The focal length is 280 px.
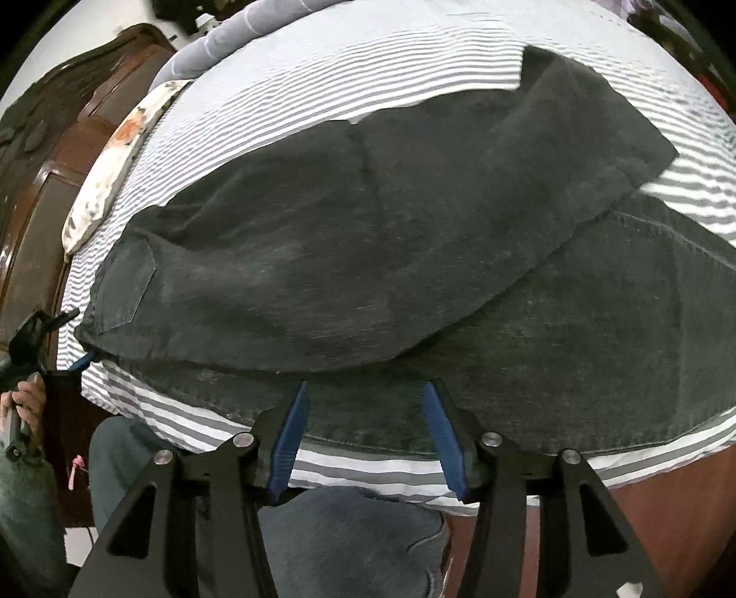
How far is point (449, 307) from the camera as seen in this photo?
5.98 inches

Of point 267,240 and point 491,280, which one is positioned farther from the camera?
point 267,240

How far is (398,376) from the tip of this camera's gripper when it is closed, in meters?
0.03

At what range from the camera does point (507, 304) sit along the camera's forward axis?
0.462ft

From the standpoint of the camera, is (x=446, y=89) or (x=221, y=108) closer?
(x=446, y=89)

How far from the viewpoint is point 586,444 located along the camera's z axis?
0.11m

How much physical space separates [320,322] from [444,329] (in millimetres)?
76

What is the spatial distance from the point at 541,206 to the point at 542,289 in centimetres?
5.4

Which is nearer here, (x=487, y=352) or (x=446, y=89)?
(x=487, y=352)

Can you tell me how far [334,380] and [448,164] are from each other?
161 millimetres

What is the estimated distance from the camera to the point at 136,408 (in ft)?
0.81

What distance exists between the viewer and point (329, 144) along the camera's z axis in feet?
0.67

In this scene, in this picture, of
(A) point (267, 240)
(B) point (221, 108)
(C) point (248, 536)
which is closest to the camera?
(C) point (248, 536)

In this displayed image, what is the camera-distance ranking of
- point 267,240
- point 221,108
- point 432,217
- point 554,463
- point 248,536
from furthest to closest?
point 221,108 → point 267,240 → point 432,217 → point 554,463 → point 248,536

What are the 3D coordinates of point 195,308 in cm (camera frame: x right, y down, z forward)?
(-14.9, -0.3, 21.7)

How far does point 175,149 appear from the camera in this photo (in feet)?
1.20

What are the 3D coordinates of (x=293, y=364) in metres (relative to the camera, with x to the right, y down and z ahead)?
(-0.047, 0.034, 0.178)

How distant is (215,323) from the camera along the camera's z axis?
0.678 feet

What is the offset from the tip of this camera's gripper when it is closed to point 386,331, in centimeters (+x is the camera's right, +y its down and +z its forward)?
(1.1, -2.6, 3.3)

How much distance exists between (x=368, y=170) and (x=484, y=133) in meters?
0.09

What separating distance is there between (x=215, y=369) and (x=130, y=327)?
0.550 feet

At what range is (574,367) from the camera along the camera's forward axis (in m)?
0.12

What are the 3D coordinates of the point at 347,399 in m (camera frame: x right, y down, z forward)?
(-0.011, 0.052, 0.165)

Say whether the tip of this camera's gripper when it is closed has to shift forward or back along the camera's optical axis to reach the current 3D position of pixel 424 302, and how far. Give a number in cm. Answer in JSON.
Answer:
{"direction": "forward", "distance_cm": 2.8}

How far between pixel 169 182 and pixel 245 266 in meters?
0.29

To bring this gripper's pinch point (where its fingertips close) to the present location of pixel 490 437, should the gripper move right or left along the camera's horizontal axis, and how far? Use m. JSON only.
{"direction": "right", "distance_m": 0.037}

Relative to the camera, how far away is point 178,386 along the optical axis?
8.48 inches
